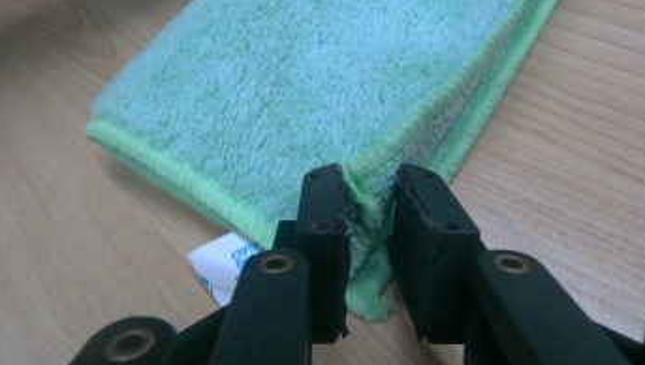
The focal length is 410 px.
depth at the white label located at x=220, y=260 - 10.4 cm
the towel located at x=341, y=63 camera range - 12.9 cm
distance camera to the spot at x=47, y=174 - 16.0 cm
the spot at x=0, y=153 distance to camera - 17.2 cm
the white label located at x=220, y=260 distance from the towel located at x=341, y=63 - 7.0 cm
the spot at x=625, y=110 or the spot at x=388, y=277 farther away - the spot at x=625, y=110
